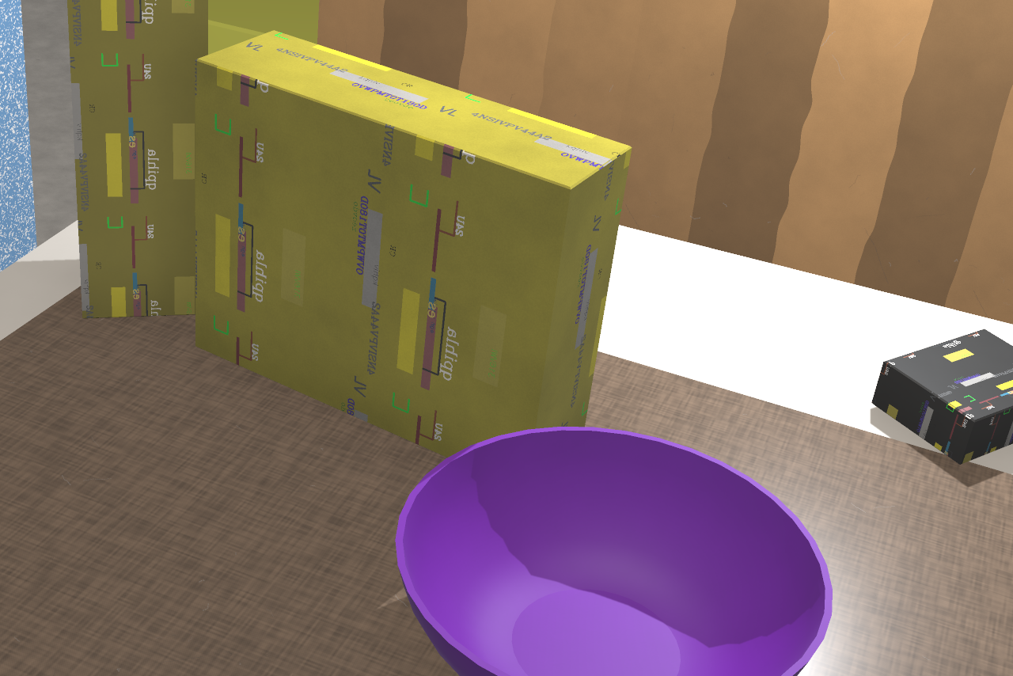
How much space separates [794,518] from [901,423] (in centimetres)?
20.3

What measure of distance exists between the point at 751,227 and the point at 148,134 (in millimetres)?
555

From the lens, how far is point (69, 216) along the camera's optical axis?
8.997ft

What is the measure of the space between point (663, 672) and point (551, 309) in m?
0.167

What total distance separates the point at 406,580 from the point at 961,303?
699mm

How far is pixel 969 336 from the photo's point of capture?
0.827 meters

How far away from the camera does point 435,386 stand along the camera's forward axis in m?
0.703

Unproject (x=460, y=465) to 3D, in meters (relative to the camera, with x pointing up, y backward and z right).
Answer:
(-0.056, -0.628, -0.020)

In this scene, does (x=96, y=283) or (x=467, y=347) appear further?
(x=96, y=283)

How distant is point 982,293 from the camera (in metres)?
1.109

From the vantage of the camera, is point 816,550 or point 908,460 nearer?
point 816,550

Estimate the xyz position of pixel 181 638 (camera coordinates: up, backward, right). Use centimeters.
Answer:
(-12.4, -59.1, -13.4)

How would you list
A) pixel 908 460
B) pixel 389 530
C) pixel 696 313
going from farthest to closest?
pixel 696 313, pixel 908 460, pixel 389 530

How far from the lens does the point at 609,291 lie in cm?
89.2

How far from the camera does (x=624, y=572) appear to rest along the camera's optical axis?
648 mm

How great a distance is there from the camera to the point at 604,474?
659 millimetres

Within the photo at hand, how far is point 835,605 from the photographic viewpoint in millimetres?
655
